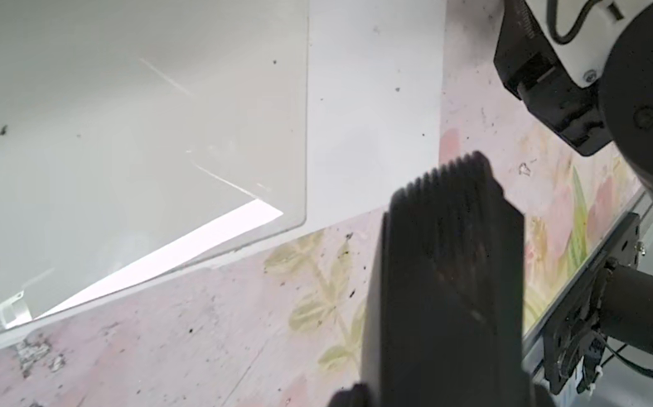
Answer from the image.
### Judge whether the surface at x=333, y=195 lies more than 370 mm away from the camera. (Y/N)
N

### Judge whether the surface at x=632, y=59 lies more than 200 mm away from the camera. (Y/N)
N

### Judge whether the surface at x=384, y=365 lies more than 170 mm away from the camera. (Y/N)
N

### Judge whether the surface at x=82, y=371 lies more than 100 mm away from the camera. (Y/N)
Y

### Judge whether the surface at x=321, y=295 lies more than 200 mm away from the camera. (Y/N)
Y

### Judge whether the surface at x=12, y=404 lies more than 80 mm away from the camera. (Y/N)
Y

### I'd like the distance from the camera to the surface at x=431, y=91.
265 mm

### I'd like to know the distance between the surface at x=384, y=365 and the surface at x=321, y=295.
185 mm

